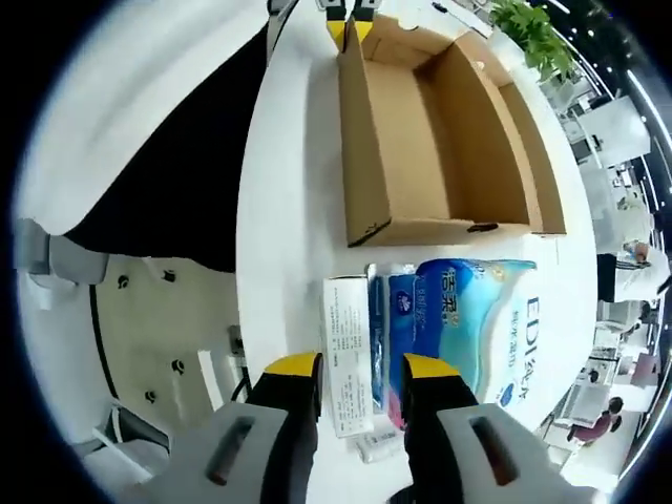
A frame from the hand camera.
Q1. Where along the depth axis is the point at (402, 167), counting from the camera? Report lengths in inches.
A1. 8.8 in.

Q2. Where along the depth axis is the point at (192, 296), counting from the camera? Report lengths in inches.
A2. 30.8 in.

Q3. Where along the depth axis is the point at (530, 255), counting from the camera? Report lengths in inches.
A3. 11.4 in.

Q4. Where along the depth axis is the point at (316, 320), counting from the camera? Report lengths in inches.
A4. 7.4 in.

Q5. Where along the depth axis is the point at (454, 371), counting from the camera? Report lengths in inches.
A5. 3.2 in.

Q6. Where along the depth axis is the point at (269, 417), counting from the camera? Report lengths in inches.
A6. 2.2 in.

